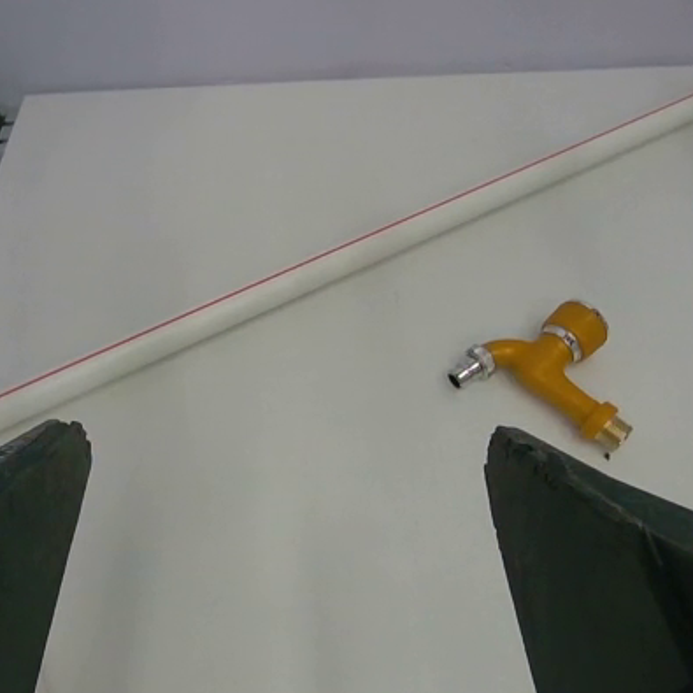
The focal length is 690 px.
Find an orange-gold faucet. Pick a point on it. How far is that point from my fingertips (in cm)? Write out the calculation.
Where the fingertips would meet: pixel (284, 443), depth ≈ 14.9 cm
Orange-gold faucet: pixel (572, 332), depth ≈ 45.3 cm
Forward = object depth - fingertip depth = 45.3 - 14.9 = 30.4 cm
Right of the fingertips ≈ 18.3 cm
Down from the fingertips ≈ -3.5 cm
Total distance = sqrt(forward^2 + right^2 + down^2) = sqrt(30.4^2 + 18.3^2 + (-3.5)^2) = 35.7 cm
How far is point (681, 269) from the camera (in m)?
0.526
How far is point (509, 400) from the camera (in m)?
0.459
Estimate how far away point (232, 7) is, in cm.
64.1
